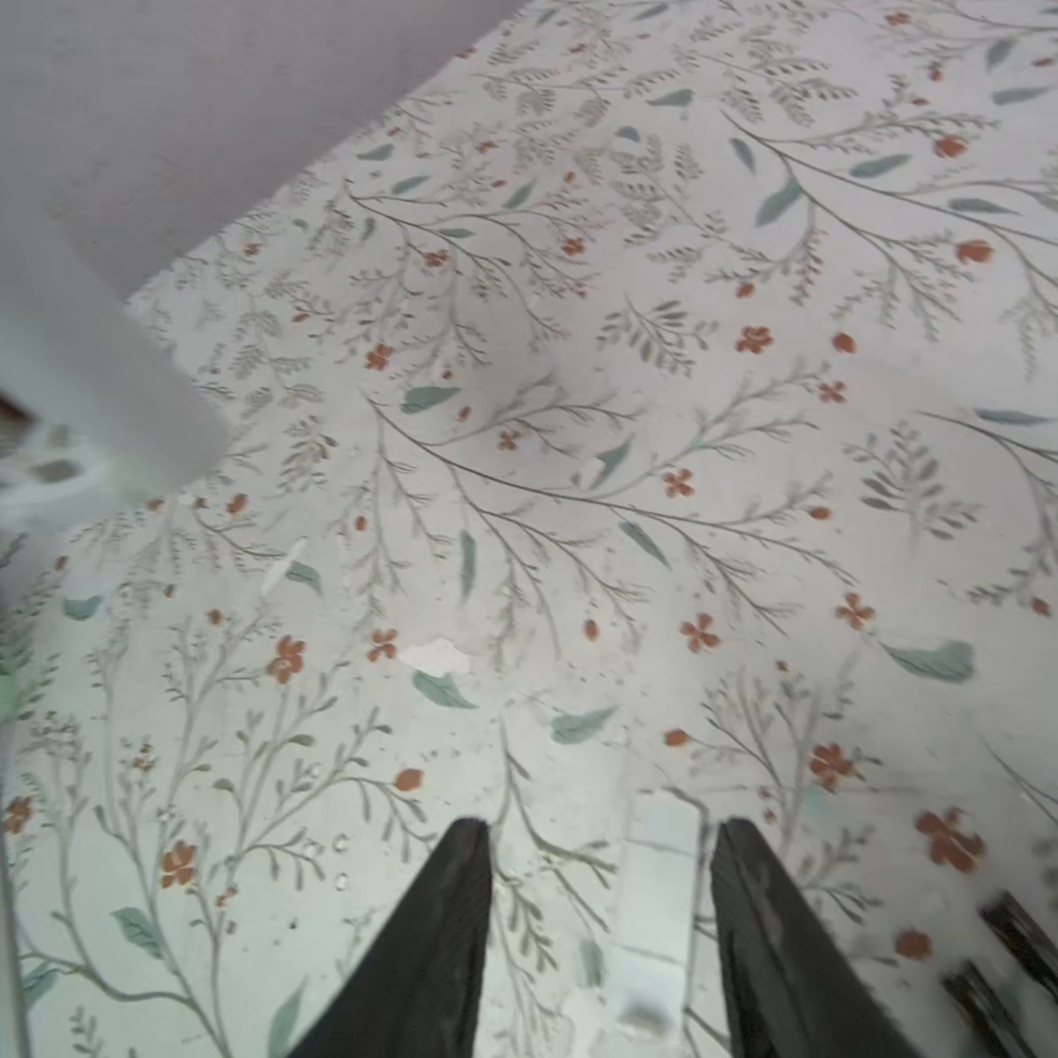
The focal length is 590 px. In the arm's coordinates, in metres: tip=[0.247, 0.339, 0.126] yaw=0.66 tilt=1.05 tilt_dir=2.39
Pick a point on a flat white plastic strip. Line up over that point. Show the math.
Flat white plastic strip: at (655, 897)
Where the gripper would land: (687, 881)
Gap right in the picture ≈ -0.010 m
Gap up in the picture ≈ -0.003 m
Picture right, in the arm's axes = (cos(yaw), sin(yaw)) = (cos(0.66), sin(0.66)) = (0.790, 0.613)
Picture up, in the arm's axes = (-sin(yaw), cos(yaw)) = (-0.613, 0.790)
Move = gap right · picture right + gap up · picture up = -0.010 · (0.790, 0.613) + (-0.003) · (-0.613, 0.790) = (-0.006, -0.009) m
New position = tip + move = (0.247, 0.339) + (-0.006, -0.009) = (0.241, 0.330) m
Length of the move = √((-0.006)² + (-0.009)²) = 0.011 m
Lined up to begin with (within 0.02 m)? 0.011 < 0.02, so yes
